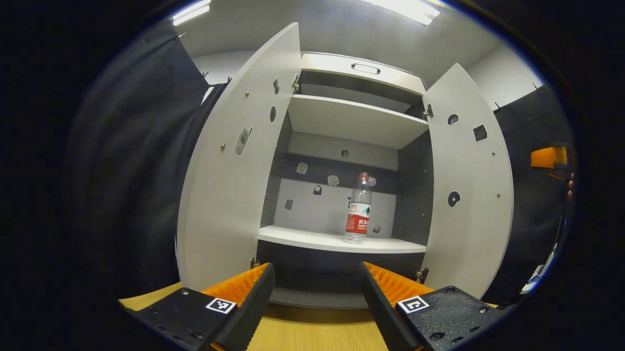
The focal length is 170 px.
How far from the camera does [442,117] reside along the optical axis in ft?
1.24

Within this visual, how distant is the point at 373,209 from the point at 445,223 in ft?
1.13

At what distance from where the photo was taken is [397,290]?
0.08m

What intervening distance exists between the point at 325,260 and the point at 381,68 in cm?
90.3

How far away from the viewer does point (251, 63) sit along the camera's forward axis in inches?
7.33

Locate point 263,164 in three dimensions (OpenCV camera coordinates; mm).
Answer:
(-104, -27, 351)

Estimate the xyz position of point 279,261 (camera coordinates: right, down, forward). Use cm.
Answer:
(-12.9, 37.8, 57.6)

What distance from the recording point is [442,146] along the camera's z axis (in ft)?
1.25

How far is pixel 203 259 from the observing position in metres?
0.15

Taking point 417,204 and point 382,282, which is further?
point 417,204

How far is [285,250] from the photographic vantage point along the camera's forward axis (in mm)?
583

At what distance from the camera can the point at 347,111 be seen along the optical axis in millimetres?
504

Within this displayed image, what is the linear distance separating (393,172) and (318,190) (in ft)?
1.11

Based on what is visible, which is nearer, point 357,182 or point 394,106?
point 357,182

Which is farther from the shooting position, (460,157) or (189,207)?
(460,157)

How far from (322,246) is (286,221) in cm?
27.7

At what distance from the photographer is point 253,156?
29.1cm
